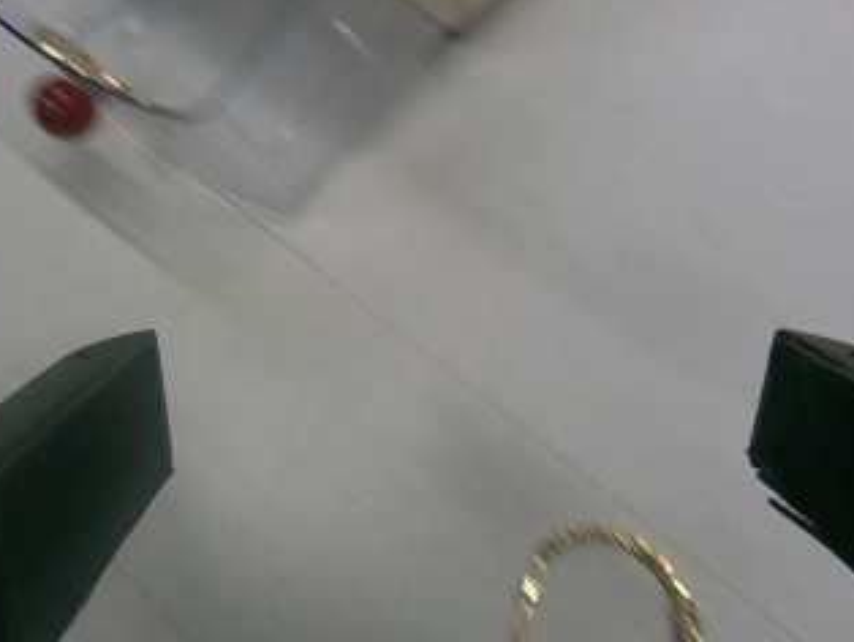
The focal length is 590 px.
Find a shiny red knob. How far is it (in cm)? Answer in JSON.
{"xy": [63, 102], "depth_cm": 15.8}
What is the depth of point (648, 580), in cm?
14.3
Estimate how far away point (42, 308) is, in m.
0.171
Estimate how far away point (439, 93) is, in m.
0.199
